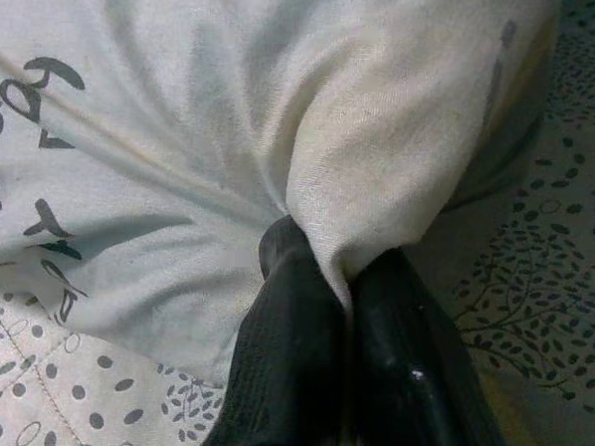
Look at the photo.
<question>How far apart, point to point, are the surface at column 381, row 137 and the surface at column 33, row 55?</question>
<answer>~11 centimetres</answer>
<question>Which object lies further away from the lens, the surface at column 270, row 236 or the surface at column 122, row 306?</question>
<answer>The surface at column 122, row 306 is more distant.</answer>
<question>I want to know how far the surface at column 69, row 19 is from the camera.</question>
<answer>It's about 11 centimetres away.</answer>
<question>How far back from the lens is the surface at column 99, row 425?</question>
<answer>Around 19 centimetres.</answer>
